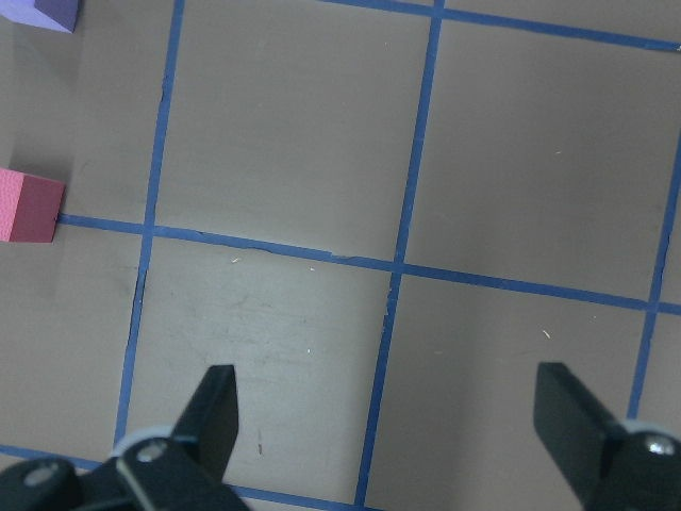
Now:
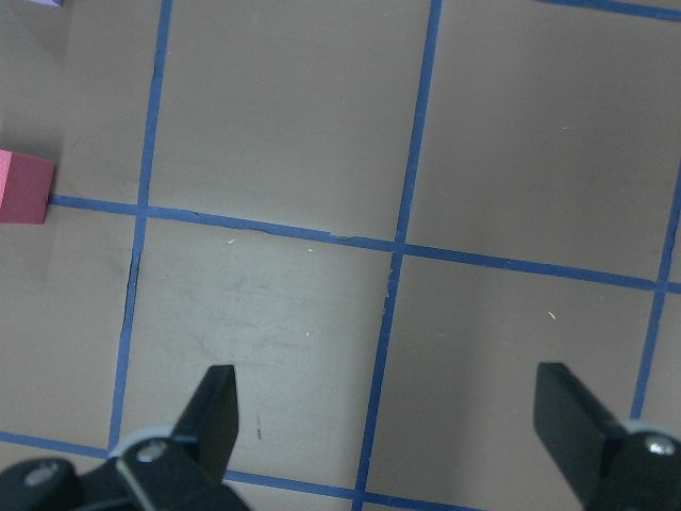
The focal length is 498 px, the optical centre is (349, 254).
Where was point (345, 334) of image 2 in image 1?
[345, 352]
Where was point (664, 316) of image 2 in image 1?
[656, 335]
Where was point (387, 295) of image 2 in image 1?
[386, 313]
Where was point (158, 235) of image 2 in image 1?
[163, 254]
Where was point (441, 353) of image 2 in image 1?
[438, 371]
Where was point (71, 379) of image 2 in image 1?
[77, 394]
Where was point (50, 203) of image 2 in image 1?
[59, 222]
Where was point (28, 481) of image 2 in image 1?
on the gripper
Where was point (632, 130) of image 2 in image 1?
[623, 155]
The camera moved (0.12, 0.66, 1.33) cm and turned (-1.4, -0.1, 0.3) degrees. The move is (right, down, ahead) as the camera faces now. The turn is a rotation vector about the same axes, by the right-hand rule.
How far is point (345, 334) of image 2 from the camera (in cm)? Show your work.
Same point in image 1: (345, 352)
Lens distortion: small
With the camera's turn undone = (345, 352) rotated by (1.4, 0.1, -0.3) degrees = (346, 339)
Parallax in y = 339 − 334 = 5 px, too small to triangulate
Depth ≈ 46.1 cm
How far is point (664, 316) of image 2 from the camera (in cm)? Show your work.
Same point in image 1: (656, 335)
Lens distortion: small
With the camera's turn undone = (656, 335) rotated by (1.4, 0.1, -0.3) degrees = (656, 321)
Parallax in x = 656 − 664 = -8 px, too small to triangulate
Depth ≈ 45.1 cm
